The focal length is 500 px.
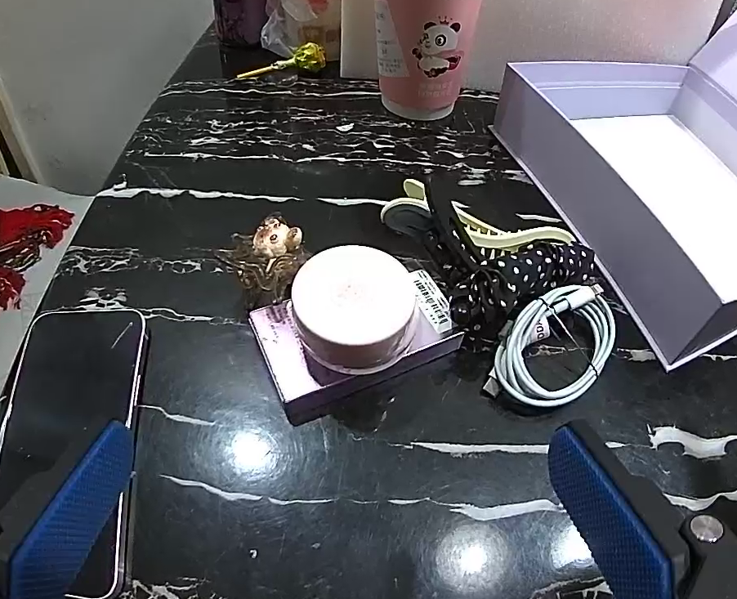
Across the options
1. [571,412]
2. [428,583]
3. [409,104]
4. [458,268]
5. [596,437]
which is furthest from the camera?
[409,104]

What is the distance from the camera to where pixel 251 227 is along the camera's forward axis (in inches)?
11.28

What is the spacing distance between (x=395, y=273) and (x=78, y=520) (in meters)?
0.155

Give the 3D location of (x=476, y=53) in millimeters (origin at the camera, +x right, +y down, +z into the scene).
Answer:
(92, -200, 370)

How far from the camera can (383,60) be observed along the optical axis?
332 mm

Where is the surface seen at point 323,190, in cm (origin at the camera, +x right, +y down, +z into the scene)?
(-2.8, -6.8, 30.8)

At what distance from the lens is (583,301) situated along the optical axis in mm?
237

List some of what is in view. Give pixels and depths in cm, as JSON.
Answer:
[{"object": "pink round jar", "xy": [355, 306], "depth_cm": 19.5}, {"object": "purple flat case", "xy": [319, 387], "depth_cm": 20.9}, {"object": "phone", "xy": [69, 417], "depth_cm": 19.8}]

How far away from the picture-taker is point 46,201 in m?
0.677

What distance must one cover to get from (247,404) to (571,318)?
17.0cm

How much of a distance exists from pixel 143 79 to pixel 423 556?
72.4cm

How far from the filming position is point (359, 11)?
1.151 ft

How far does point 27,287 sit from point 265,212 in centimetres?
50.8

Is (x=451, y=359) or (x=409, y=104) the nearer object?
(x=451, y=359)

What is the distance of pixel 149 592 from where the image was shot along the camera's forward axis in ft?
0.536

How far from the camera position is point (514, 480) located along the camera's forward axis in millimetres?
203

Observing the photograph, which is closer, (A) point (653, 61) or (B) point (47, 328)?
(B) point (47, 328)

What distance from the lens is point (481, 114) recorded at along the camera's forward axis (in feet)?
1.222
